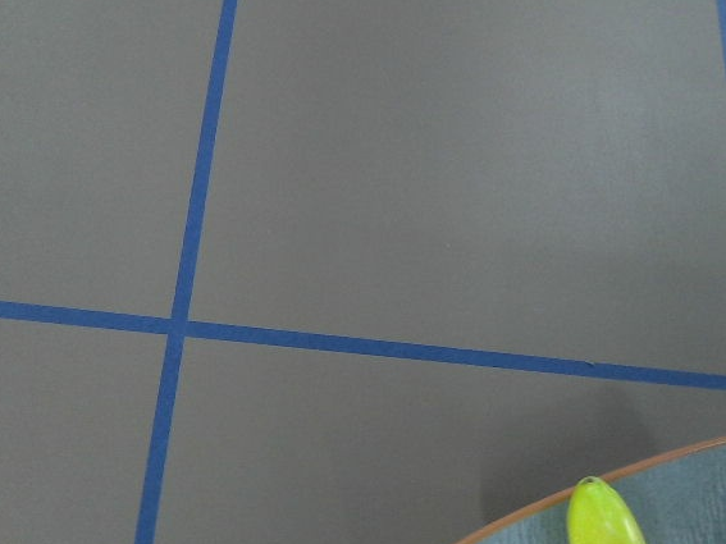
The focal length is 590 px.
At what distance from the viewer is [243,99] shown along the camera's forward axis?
1.353 feet

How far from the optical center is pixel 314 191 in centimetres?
40.2

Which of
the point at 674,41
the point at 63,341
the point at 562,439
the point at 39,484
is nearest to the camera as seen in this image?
the point at 39,484

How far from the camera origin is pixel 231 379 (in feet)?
1.186

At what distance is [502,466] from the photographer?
1.222 feet

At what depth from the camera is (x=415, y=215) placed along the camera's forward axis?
409 mm

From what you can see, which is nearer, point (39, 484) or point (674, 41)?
point (39, 484)

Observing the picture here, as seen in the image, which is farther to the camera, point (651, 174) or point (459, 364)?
point (651, 174)

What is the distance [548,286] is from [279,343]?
0.187 meters

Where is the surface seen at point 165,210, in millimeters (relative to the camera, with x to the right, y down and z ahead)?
(-127, -40, 383)

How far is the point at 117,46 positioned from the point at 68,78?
0.040 metres

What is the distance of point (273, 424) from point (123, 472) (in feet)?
0.290

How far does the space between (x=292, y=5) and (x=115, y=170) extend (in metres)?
0.178

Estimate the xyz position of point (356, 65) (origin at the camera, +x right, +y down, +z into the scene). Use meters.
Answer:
(-0.005, -0.150, 0.433)

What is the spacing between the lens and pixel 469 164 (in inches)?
16.77

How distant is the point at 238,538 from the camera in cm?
33.9

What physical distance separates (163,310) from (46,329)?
0.221ft

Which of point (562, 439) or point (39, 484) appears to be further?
point (562, 439)

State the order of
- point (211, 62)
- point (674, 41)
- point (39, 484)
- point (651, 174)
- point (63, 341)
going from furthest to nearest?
1. point (674, 41)
2. point (651, 174)
3. point (211, 62)
4. point (63, 341)
5. point (39, 484)

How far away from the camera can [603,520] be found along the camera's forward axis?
0.290 m

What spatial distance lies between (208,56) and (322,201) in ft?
0.433

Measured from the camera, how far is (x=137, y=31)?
0.413 meters

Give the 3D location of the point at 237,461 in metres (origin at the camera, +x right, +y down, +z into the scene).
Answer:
(-0.074, 0.112, 0.350)
